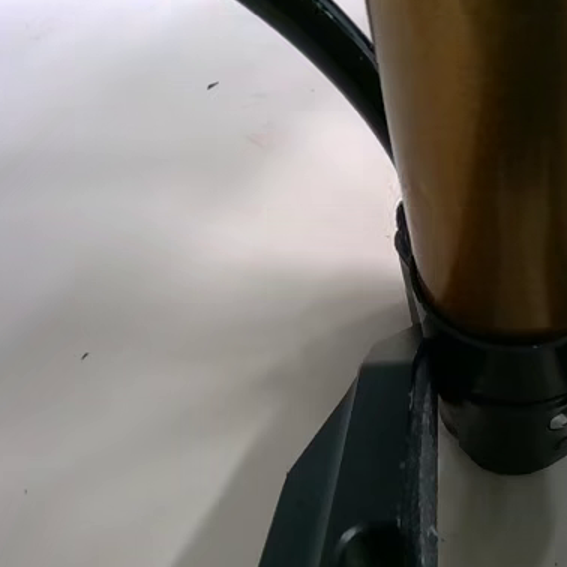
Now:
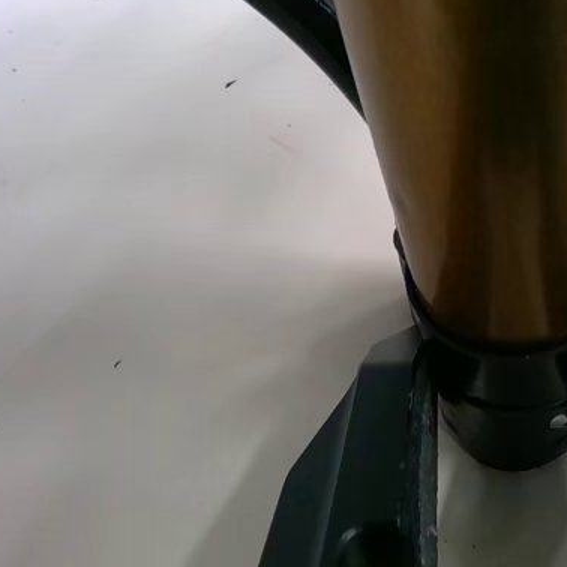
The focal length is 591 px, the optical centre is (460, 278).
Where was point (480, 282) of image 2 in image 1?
moved
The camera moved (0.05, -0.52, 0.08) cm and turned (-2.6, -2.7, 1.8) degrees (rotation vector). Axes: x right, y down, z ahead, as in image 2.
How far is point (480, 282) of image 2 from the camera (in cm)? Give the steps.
Same point in image 1: it moved, so can't triangulate
Depth by eye ≈ 6.7 cm
